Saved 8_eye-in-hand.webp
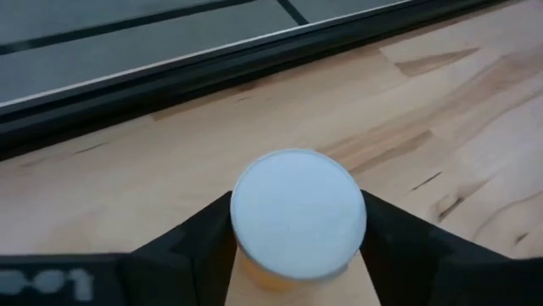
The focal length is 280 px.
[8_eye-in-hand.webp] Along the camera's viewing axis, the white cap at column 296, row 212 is 8.6cm out.
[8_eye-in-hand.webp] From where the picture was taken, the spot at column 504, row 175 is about 19.2cm away.
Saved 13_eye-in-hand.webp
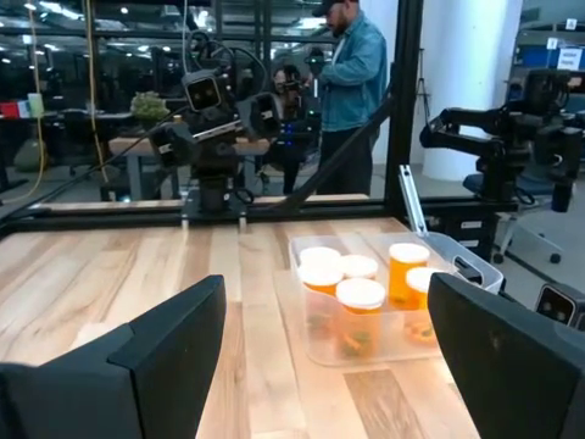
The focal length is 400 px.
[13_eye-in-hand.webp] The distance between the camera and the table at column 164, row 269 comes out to 57.5cm.
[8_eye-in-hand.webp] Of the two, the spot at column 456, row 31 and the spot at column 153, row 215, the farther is the spot at column 456, row 31.
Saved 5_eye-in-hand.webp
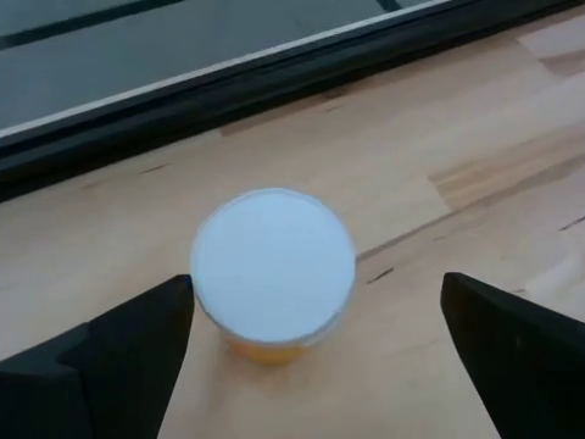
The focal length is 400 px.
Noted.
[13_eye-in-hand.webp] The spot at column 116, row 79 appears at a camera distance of 398.6cm.
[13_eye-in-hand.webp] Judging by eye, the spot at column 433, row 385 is 35.2cm from the camera.
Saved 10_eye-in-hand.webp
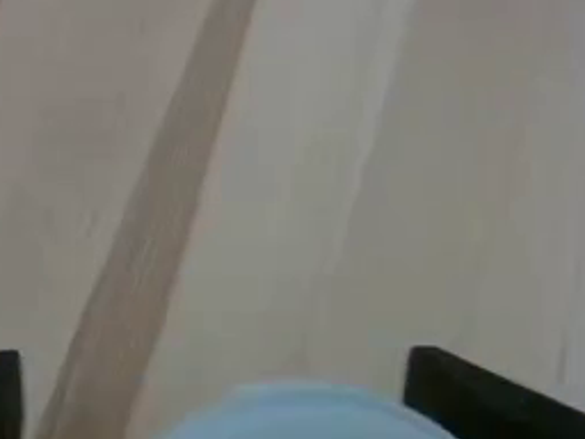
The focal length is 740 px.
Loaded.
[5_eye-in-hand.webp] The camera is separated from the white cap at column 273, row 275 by 10.6cm.
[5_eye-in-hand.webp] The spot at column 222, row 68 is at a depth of 21.7cm.
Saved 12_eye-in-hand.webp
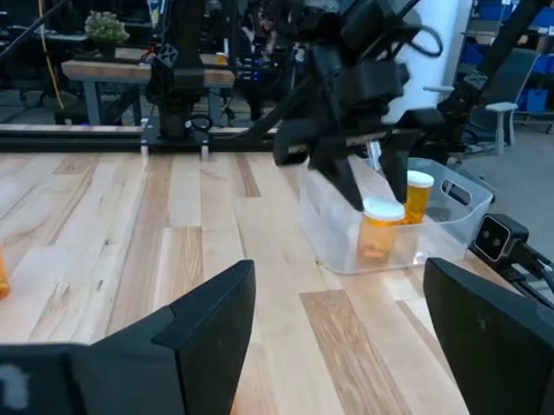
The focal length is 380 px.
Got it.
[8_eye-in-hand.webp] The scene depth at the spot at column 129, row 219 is 14.6cm.
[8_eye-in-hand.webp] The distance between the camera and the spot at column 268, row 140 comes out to 18.4cm.
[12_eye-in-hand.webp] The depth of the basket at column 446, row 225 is 39.5cm.
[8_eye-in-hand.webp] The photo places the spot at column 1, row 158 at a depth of 15.5cm.
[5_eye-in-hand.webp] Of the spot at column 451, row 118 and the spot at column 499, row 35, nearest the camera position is the spot at column 451, row 118.
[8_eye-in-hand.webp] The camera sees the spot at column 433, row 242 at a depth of 6.3cm.
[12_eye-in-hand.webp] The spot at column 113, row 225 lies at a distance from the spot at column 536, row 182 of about 335.2cm.
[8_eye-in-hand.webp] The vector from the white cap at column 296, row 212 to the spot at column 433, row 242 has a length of 3.8cm.
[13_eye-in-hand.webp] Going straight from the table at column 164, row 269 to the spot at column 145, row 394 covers 53.8cm.
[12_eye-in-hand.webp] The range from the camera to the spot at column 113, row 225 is 47.0cm.
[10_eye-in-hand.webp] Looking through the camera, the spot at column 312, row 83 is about 17.2cm away.
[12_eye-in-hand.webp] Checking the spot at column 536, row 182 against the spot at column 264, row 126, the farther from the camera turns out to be the spot at column 536, row 182.
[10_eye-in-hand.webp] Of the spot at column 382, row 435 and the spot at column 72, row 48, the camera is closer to the spot at column 382, row 435.
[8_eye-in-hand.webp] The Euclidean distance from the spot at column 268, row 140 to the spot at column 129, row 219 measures 9.4cm.
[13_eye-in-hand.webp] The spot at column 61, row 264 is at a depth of 58.6cm.
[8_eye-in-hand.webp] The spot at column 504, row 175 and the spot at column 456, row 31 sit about 17.1cm from each other.
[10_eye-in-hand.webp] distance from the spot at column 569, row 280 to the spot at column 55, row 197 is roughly 10.9cm
